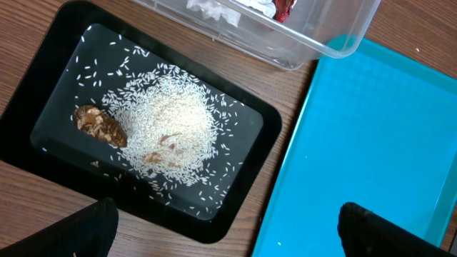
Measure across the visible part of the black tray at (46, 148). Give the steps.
Actual span: about 27.0 cm
Edges: (27, 71), (248, 189)
Apparent span = sqrt((248 - 27)^2 + (189 - 71)^2) = 251 px
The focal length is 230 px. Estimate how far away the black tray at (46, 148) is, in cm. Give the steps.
Depth = focal length * actual span / apparent span = 230 * 27.0 / 251 = 24.7 cm
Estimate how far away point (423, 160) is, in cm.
36.7
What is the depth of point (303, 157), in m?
0.331
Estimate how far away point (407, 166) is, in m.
0.362
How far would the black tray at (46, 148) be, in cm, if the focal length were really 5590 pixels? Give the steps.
Depth = focal length * actual span / apparent span = 5590 * 27.0 / 251 = 601.3 cm
